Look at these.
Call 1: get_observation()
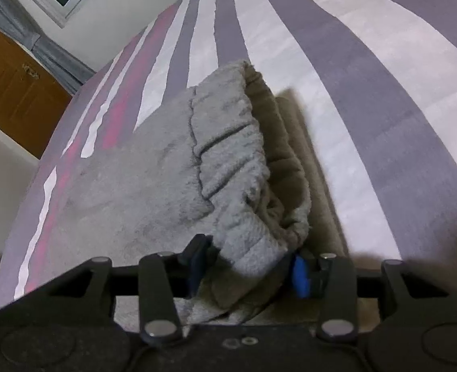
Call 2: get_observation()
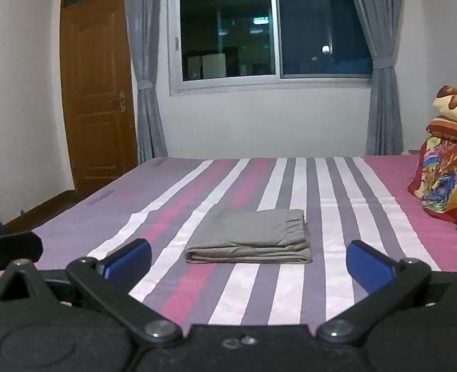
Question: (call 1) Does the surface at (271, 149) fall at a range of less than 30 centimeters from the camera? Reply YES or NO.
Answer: YES

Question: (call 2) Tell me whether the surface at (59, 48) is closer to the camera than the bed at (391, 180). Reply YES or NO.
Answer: NO

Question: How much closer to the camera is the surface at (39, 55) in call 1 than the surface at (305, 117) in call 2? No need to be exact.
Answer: 61 centimeters

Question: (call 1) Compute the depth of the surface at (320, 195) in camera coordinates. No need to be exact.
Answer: 16 centimeters

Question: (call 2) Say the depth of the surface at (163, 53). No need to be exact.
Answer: 228 centimeters

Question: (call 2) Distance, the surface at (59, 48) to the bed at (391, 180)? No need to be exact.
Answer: 297 centimeters

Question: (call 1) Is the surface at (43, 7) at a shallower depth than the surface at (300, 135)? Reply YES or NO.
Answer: NO

